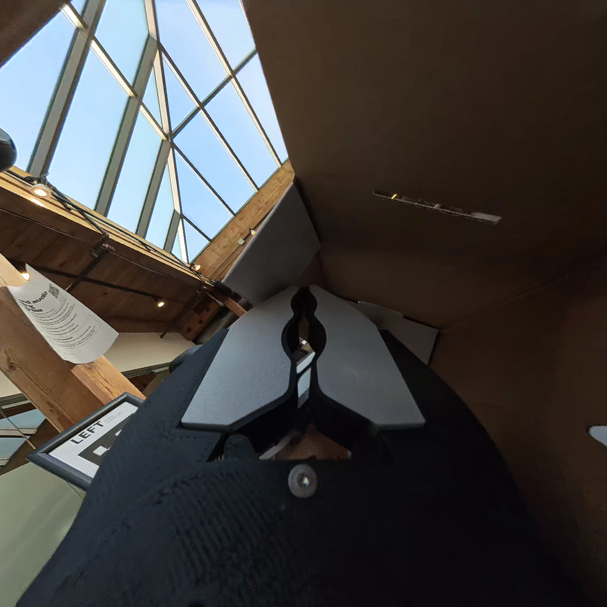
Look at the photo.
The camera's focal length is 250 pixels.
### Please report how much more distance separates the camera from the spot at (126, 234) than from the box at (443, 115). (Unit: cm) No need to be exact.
324

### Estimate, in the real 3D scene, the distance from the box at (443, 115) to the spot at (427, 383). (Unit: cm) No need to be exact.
7

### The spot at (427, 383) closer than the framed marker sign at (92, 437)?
Yes

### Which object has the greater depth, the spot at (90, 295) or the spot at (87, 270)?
spot at (90, 295)

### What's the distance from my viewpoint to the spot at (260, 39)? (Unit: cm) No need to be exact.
6

